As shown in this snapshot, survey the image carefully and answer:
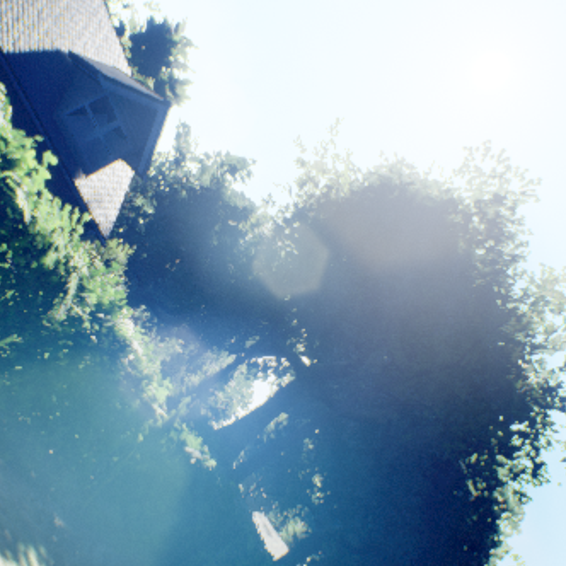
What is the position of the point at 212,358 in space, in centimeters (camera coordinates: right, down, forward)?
(-903, 970, 6782)

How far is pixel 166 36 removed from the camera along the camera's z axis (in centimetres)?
4973

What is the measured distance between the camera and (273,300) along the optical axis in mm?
47910

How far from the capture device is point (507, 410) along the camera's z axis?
32.5 meters

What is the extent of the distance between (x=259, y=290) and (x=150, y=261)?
26119 millimetres

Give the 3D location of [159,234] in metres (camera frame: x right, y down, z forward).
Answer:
(-14.24, -5.43, 61.77)

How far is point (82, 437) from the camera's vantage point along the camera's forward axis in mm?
7483

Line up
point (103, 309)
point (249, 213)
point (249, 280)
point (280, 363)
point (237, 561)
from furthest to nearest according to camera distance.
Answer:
point (249, 213) → point (280, 363) → point (249, 280) → point (237, 561) → point (103, 309)

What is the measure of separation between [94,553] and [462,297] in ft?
112

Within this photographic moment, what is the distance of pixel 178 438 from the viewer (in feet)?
28.1

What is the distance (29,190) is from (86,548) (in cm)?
553

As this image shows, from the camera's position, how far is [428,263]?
35778 millimetres

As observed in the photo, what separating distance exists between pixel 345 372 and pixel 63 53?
100ft

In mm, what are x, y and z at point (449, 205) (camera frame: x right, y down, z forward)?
(10815, -4991, 37279)

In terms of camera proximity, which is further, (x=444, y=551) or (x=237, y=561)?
(x=444, y=551)

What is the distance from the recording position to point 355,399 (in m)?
30.5

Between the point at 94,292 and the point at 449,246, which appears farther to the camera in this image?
the point at 449,246

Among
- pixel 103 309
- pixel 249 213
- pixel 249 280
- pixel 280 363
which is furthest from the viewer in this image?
pixel 249 213

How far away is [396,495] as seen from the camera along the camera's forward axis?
143 ft

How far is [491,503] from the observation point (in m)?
41.8

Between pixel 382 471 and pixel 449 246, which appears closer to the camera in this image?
pixel 449 246

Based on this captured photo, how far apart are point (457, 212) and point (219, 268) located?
29599 millimetres

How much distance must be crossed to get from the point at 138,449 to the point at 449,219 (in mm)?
34553
